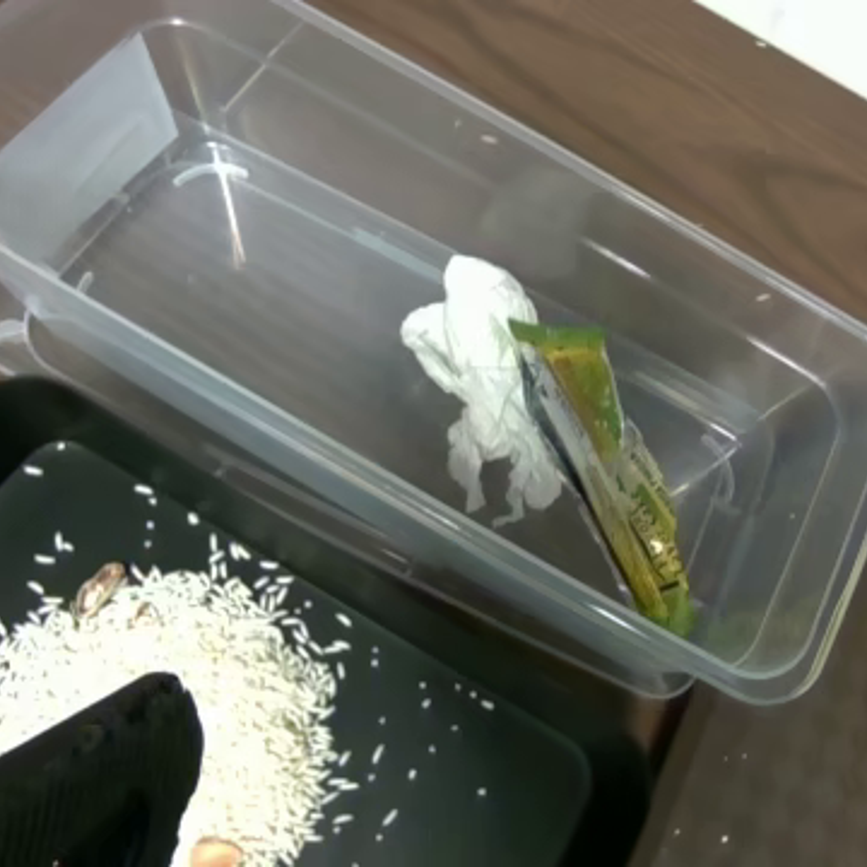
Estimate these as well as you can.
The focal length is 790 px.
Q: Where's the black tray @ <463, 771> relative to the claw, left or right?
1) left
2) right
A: 1
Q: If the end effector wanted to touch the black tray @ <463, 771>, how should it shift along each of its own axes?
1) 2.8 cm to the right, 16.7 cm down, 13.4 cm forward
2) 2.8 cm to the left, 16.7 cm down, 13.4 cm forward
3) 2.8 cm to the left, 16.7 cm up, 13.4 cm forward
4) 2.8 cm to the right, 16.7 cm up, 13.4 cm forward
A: 2
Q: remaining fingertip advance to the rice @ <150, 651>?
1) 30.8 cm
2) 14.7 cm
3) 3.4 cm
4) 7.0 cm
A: 2
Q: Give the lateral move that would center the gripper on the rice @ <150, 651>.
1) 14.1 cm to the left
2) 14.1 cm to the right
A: 1
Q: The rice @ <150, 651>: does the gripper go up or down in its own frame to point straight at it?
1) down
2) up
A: 1
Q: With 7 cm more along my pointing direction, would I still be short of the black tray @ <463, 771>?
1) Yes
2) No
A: 1
